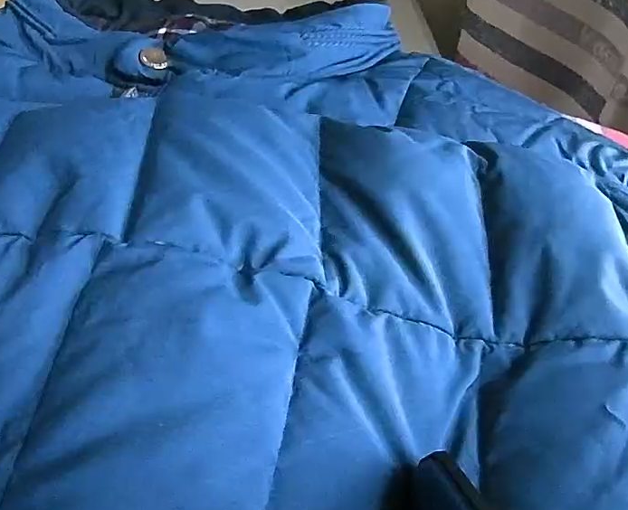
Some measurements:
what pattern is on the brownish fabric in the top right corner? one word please stripes
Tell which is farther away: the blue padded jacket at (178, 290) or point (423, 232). point (423, 232)
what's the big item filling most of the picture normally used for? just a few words keeping warm outdoors
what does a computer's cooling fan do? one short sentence it blows air over hot parts so they don't overheat.
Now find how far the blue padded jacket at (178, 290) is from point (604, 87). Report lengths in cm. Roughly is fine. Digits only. 59
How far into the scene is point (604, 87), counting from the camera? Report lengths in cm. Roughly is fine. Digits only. 55
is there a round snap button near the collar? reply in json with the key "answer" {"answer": "yes"}
